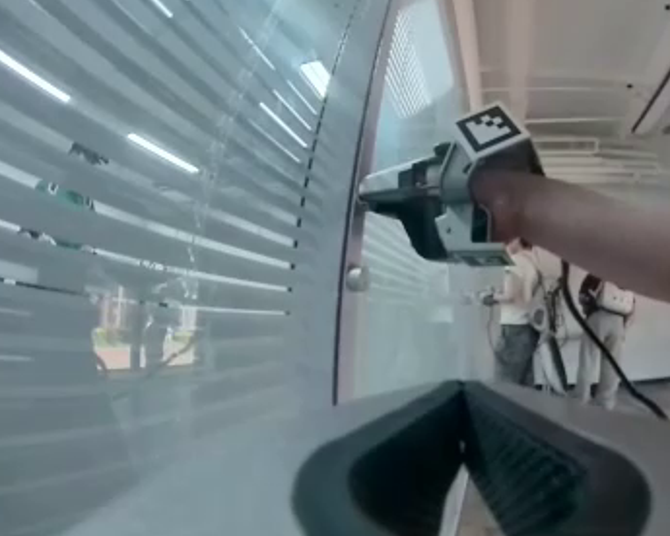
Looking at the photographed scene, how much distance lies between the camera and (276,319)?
27.4cm

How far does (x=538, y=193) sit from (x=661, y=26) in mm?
2825

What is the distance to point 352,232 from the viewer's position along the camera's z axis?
351 millimetres

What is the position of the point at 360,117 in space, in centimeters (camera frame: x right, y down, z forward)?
(2.6, -21.0, 38.5)

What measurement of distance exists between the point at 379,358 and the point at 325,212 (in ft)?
0.821

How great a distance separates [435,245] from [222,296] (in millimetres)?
220

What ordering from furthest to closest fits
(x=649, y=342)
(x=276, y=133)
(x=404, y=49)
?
(x=649, y=342) > (x=404, y=49) > (x=276, y=133)

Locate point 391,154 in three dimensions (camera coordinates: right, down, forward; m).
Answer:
(0.094, -0.208, 0.507)

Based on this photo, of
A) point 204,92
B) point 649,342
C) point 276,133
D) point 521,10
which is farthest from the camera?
point 649,342

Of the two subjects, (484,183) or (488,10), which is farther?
(488,10)

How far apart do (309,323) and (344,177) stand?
178mm

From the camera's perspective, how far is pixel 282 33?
0.252 m

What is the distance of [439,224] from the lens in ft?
0.915

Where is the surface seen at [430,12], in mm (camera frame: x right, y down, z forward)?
(249, -853, 735)

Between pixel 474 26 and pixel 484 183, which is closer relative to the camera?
pixel 484 183

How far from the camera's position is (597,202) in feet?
0.630

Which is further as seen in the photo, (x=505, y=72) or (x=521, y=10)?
(x=505, y=72)

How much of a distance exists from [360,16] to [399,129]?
22.8 cm

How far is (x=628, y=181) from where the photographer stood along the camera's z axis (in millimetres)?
2056

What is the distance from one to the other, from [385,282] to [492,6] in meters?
2.405

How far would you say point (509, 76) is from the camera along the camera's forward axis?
79.34 inches

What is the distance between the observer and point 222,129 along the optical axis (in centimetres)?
21.7

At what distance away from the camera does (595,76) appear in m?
1.591
